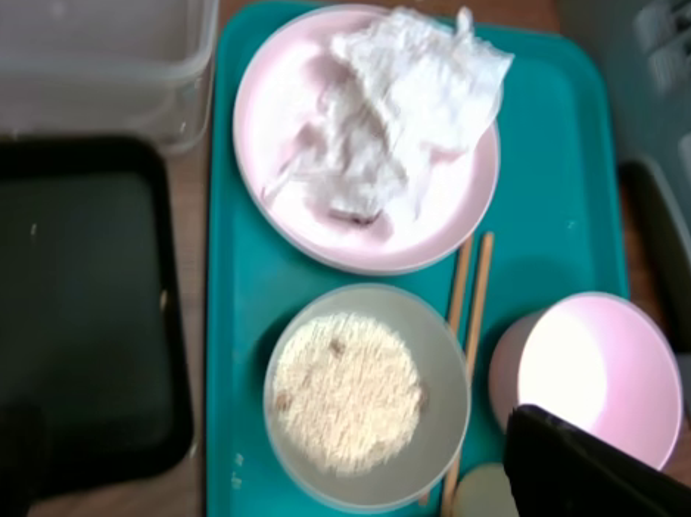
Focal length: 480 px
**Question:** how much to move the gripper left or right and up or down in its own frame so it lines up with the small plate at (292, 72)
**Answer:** 10 millimeters right and 39 millimeters up.

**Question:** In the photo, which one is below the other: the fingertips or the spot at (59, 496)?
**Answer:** The spot at (59, 496).

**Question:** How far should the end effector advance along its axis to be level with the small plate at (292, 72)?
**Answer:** 275 millimeters.

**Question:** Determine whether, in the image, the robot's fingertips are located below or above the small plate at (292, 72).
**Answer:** Below.

